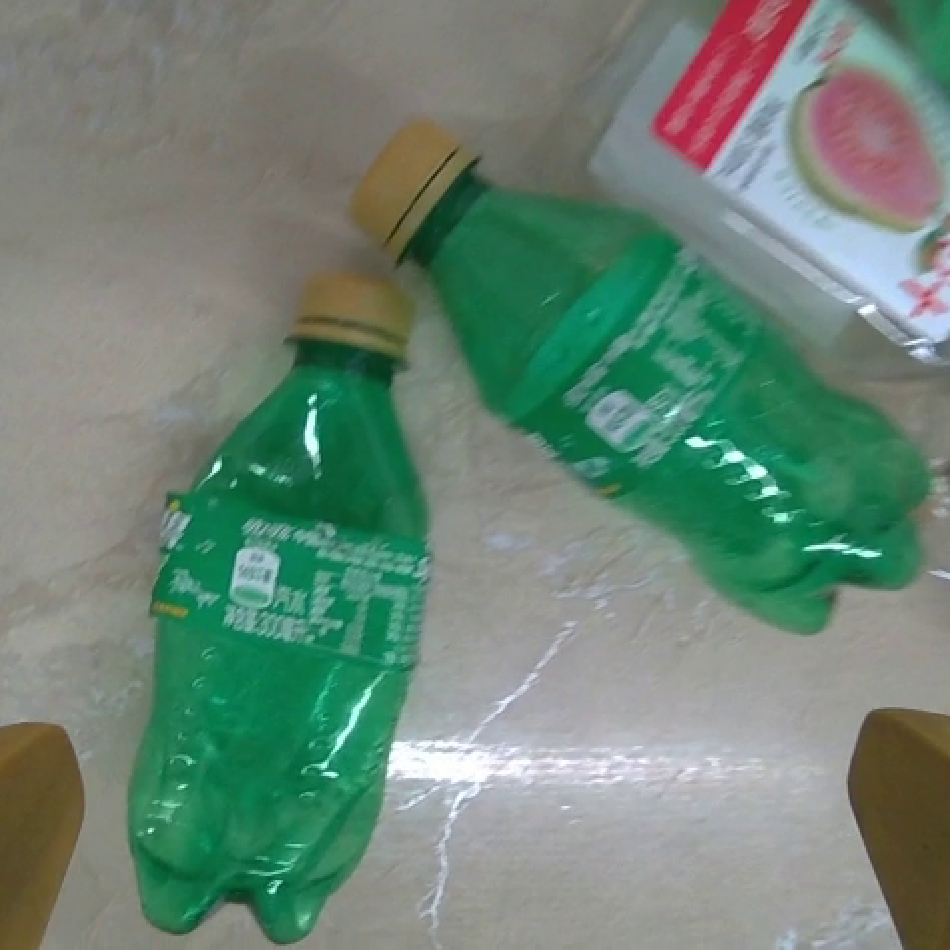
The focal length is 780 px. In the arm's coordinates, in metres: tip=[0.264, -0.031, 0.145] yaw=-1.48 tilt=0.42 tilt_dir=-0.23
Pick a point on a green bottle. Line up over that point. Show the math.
Green bottle: at (288, 591)
Going straight down, the gripper lands at: (403, 590)
Error right in the image: about -0.027 m
Error up in the image: about -0.002 m
Image right, in the arm's axes = (cos(yaw), sin(yaw)) = (cos(-1.48), sin(-1.48)) = (0.091, -0.996)
Image up, in the arm's axes = (-sin(yaw), cos(yaw)) = (0.996, 0.091)
Move = error right * image right + error up * image up = -0.027 * (0.091, -0.996) + (-0.002) * (0.996, 0.091) = (-0.004, 0.027) m
New position = tip + move = (0.264, -0.031) + (-0.004, 0.027) = (0.260, -0.004) m
Distance to move = sqrt((-0.004)^2 + 0.027^2) = 0.027 m
Lined up before the move (within 0.02 m)? 0.027 >= 0.02, so no
